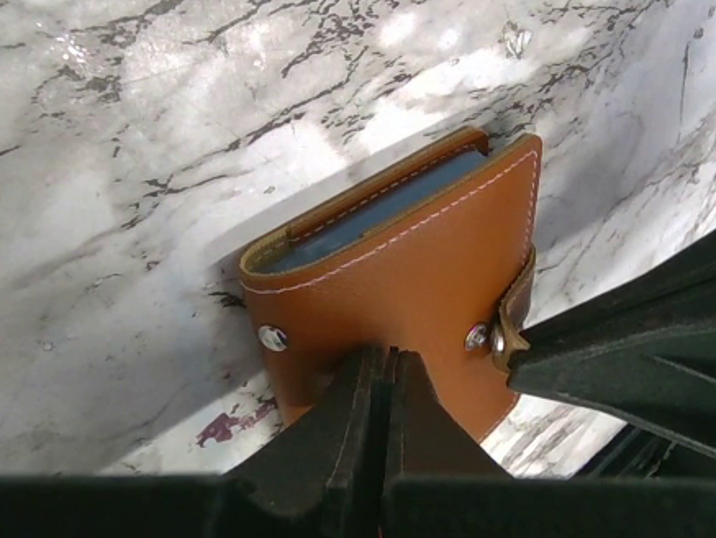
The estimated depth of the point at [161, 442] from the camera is 14.0 centimetres.
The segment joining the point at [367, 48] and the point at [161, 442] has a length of 9.2 centimetres.
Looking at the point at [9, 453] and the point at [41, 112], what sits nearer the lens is the point at [41, 112].
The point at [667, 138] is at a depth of 23.5 centimetres.
